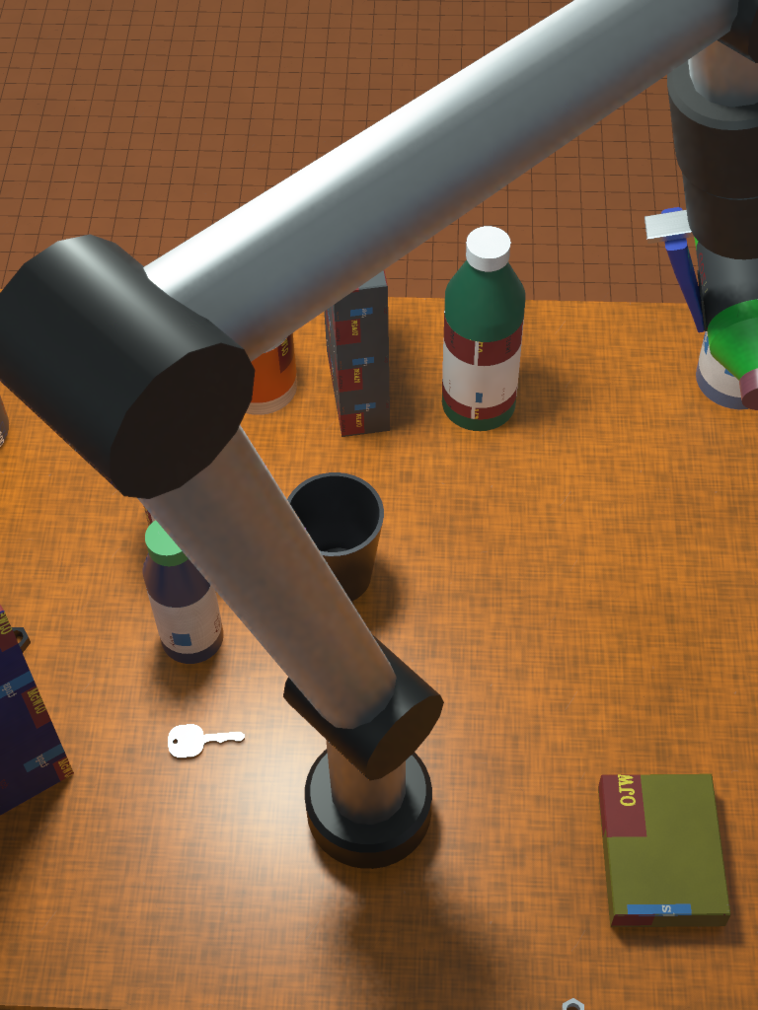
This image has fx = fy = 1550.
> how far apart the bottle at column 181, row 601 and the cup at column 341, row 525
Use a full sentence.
The segment joining the bottle at column 181, row 601 and the cup at column 341, row 525 has a length of 14.9 centimetres.
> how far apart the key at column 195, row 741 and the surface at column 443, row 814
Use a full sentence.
The segment joining the key at column 195, row 741 and the surface at column 443, row 814 has a length of 17.3 centimetres.
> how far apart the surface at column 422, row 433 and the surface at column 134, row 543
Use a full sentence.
The segment joining the surface at column 422, row 433 and the surface at column 134, row 543 has a length of 23.4 centimetres.
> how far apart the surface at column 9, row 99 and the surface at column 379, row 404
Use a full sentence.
The segment joining the surface at column 9, row 99 and the surface at column 379, row 404 has a length of 137.0 centimetres.
